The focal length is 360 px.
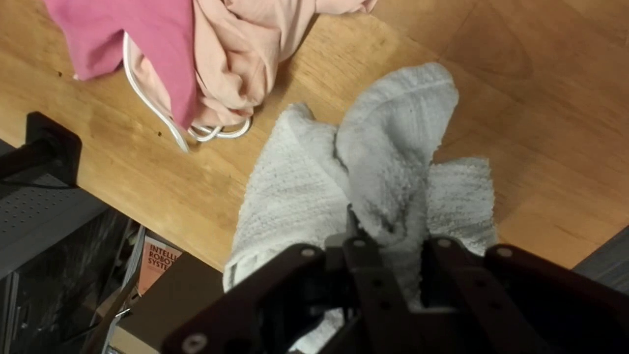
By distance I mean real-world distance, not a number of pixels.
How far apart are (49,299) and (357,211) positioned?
161.7cm

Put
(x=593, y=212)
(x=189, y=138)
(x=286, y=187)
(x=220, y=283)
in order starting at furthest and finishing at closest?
(x=220, y=283) → (x=189, y=138) → (x=593, y=212) → (x=286, y=187)

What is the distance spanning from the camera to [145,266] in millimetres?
1060

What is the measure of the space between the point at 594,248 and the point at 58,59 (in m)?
0.61

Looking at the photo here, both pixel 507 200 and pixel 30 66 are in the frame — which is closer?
pixel 507 200

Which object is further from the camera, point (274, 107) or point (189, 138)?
point (189, 138)

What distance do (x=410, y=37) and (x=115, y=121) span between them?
0.35 m

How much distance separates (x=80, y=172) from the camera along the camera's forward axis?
49.2 cm

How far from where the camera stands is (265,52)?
313 mm

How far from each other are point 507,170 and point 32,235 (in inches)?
48.39

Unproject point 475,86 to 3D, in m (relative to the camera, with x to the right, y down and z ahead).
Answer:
(0.139, -0.081, 0.315)

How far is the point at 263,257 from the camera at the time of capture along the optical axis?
0.493 ft

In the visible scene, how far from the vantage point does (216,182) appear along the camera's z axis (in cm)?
43.5

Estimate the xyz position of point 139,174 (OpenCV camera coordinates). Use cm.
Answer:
(-22.6, -0.6, 46.4)

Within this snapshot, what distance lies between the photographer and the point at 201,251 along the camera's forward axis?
1.619 feet

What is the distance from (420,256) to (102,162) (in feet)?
1.53

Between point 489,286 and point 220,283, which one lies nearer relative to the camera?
point 489,286

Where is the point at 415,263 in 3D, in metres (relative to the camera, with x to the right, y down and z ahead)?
(0.037, 0.032, 0.135)

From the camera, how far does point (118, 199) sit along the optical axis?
0.49 metres

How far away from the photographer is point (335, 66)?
339 millimetres

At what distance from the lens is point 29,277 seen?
3.478 feet

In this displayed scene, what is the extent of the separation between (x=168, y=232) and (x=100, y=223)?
112.8 cm

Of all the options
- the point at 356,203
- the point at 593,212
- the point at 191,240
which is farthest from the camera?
the point at 191,240
